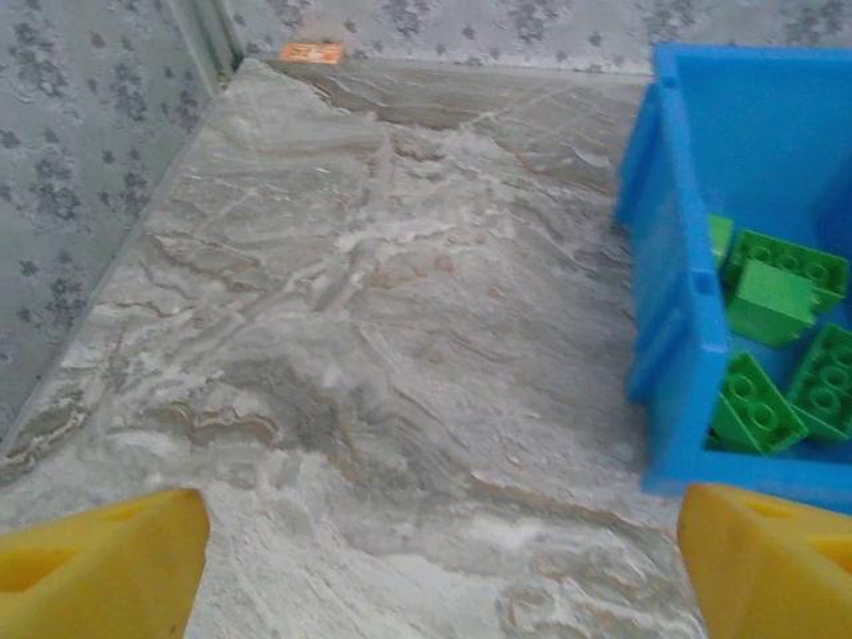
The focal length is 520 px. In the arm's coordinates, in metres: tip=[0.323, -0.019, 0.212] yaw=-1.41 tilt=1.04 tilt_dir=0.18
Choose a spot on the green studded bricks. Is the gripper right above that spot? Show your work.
Green studded bricks: at (778, 286)
Spot straight below the gripper: (448, 612)
Error right in the image ≈ 0.194 m
Error up in the image ≈ 0.163 m
Image right, in the arm's axes = (cos(yaw), sin(yaw)) = (cos(-1.41), sin(-1.41)) = (0.160, -0.987)
Image up, in the arm's axes = (-sin(yaw), cos(yaw)) = (0.987, 0.160)
Move = error right × image right + error up × image up = 0.194 × (0.160, -0.987) + 0.163 × (0.987, 0.160) = (0.192, -0.165) m
New position = tip + move = (0.323, -0.019) + (0.192, -0.165) = (0.515, -0.184) m
Distance to move = √(0.192² + (-0.165)²) = 0.253 m
Lined up (within 0.02 m)? 0.253 ≥ 0.02, so no
